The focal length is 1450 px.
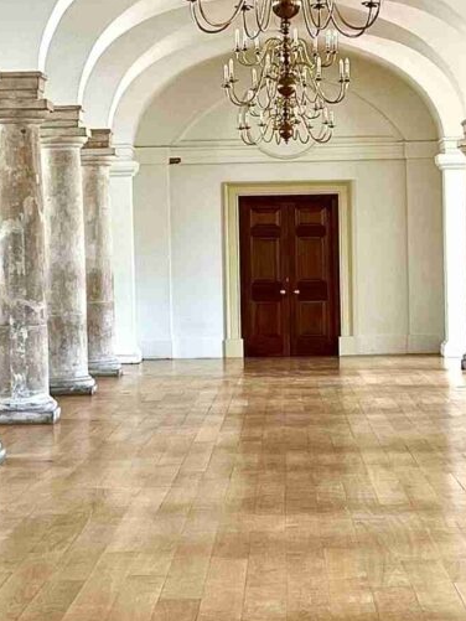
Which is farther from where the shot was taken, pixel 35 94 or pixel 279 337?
pixel 279 337

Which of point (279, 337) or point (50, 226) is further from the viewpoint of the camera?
point (279, 337)

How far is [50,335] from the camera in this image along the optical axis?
1653cm

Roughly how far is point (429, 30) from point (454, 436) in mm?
8194

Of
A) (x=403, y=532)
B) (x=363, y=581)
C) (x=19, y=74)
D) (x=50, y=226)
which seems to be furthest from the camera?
(x=50, y=226)

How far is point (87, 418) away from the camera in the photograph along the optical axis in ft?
46.9

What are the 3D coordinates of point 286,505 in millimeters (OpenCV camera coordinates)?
(331, 1192, 8914)

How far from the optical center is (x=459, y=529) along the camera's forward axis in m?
7.99

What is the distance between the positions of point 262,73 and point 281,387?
485 cm

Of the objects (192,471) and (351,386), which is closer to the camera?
(192,471)

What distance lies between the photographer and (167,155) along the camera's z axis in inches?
922

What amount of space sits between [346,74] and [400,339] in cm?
1011

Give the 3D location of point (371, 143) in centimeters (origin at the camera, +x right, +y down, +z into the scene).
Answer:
(221, -268, 2314)

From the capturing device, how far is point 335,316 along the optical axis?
23.7 metres

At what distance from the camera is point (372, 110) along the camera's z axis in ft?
76.0

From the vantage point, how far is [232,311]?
77.6 ft

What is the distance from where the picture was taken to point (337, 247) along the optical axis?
2356 cm

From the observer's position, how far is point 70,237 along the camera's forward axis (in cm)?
1640

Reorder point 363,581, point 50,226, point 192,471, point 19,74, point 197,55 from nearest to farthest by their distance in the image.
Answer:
point 363,581, point 192,471, point 19,74, point 50,226, point 197,55

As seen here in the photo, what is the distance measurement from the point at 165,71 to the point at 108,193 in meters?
2.91

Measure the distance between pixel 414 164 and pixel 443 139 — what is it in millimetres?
1293

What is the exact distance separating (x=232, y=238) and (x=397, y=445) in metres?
12.2

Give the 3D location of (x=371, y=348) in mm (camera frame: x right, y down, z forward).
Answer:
(2224, 619, 23308)
